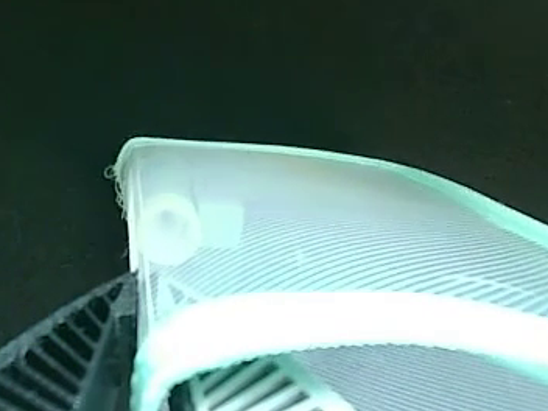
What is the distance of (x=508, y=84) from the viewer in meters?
0.333

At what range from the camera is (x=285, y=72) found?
306 millimetres

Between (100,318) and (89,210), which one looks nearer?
(100,318)

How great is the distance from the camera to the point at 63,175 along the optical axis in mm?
273

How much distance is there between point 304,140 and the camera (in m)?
0.303

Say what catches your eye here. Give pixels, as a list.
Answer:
- pouch (413, 288)

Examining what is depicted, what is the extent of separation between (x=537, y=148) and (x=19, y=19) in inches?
9.21

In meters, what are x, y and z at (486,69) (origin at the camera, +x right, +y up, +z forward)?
(0.097, 0.062, 0.331)

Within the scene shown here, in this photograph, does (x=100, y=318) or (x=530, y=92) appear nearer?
(x=100, y=318)

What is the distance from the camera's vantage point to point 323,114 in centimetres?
30.7

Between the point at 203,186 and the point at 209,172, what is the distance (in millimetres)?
11

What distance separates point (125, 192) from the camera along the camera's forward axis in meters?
0.271

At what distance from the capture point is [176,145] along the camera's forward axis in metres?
0.286

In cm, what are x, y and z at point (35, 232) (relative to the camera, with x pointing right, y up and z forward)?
(-9.3, -1.1, 26.6)

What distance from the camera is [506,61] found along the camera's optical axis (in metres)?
0.335

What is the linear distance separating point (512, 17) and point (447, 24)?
3.4 centimetres
